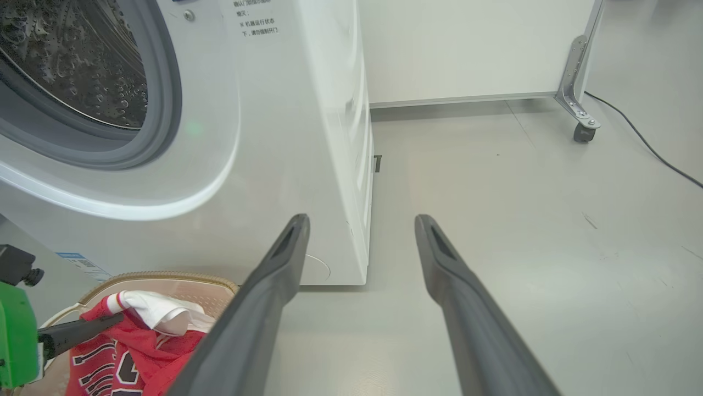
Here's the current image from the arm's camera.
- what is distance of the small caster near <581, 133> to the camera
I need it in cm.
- The small caster near <581, 133> appears at a camera distance of 65.0 centimetres.
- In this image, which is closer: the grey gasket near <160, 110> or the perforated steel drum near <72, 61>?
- Between the grey gasket near <160, 110> and the perforated steel drum near <72, 61>, the lens is nearest to the grey gasket.
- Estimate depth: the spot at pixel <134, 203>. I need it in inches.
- The spot at pixel <134, 203> appears at a camera distance of 13.9 inches.
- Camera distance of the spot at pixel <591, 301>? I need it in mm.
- From the lens, the spot at pixel <591, 301> is about 400 millimetres away.
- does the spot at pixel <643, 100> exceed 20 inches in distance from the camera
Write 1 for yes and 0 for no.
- 1
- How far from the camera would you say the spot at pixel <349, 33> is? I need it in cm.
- From the lens, the spot at pixel <349, 33> is about 40.0 centimetres away.
